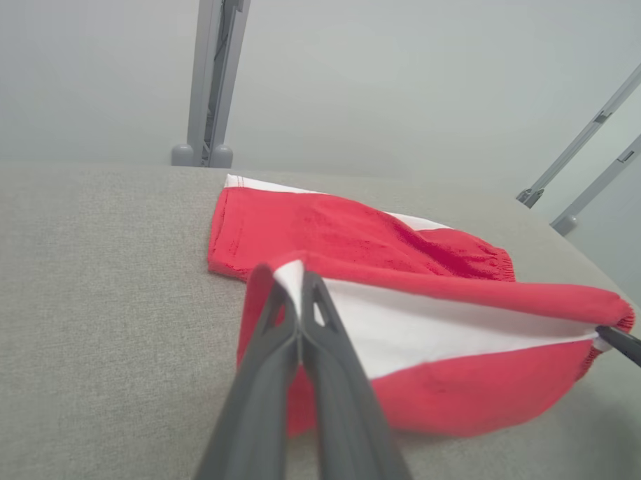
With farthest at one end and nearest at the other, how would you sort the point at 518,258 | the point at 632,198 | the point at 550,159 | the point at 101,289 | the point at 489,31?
the point at 550,159 > the point at 632,198 > the point at 489,31 > the point at 518,258 > the point at 101,289

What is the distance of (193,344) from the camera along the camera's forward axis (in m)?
0.216

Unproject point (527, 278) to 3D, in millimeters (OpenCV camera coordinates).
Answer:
(248, 47, 420)

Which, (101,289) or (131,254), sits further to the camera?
(131,254)

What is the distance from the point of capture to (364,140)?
781 mm

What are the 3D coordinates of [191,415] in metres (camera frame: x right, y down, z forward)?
(-0.073, 0.100, 0.186)

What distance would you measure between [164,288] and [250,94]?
48.5 centimetres

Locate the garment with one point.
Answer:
[414,328]

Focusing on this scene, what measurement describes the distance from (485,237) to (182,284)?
0.388 metres

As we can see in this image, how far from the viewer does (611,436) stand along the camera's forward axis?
293 mm

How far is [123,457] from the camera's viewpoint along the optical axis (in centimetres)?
16.1

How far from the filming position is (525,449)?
0.823ft

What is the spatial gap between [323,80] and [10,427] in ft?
2.141

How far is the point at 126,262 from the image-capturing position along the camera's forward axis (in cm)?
24.8

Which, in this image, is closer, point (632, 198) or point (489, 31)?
point (489, 31)

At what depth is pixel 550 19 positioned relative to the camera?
0.713m

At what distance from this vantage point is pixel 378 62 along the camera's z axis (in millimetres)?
663

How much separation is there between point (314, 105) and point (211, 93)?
0.639 feet
